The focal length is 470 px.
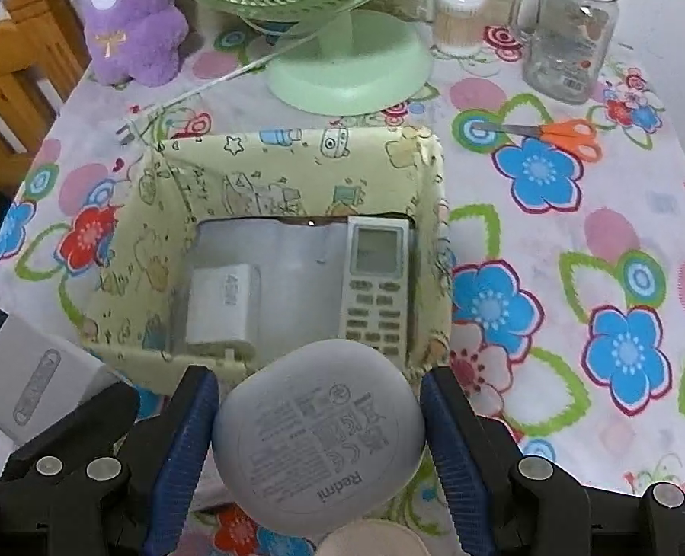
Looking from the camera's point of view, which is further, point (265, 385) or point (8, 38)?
point (8, 38)

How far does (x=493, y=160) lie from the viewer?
1.275ft

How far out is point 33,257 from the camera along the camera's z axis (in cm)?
38.4

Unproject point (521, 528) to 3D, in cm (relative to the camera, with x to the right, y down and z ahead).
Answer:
(3.1, 4.3, 6.9)

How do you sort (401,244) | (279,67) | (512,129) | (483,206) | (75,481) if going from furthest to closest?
(279,67) → (512,129) → (483,206) → (401,244) → (75,481)

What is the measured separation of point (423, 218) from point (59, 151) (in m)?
0.42

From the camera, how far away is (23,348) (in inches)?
4.95

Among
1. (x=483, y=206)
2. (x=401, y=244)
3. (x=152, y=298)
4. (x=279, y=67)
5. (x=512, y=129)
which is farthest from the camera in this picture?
(x=279, y=67)

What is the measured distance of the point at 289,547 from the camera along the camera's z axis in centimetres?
26.3

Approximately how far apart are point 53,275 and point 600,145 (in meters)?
0.53

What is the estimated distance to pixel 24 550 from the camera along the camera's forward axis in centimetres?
6.1

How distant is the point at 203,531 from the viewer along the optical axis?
26.9 centimetres

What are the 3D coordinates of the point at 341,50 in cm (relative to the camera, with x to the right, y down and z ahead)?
(0.1, -22.7, 43.0)

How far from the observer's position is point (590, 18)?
0.33 meters

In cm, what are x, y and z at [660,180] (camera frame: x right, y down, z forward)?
(30.4, -8.8, 36.5)

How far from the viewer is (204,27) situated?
1.721 feet

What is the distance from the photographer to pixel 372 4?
489 mm

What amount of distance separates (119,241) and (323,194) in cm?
14.2

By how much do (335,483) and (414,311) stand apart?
0.20 m

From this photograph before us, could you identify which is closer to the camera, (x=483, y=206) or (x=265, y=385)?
(x=265, y=385)

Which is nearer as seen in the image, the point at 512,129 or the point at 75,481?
the point at 75,481

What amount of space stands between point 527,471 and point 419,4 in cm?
54.3

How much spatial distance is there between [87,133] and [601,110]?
560 millimetres
